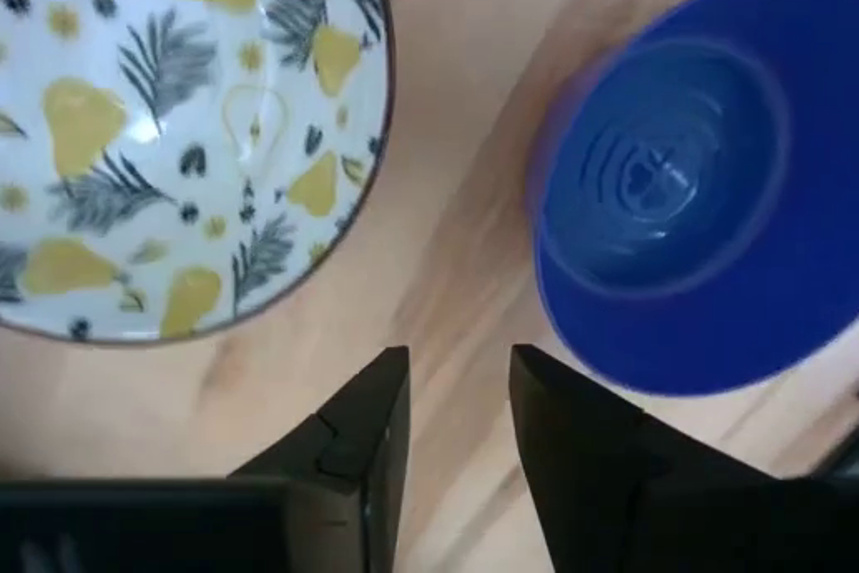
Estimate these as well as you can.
The blue bowl at pixel [738, 166] and the cream floral bowl at pixel [133, 133], which one is more close to the robot fingers? The cream floral bowl
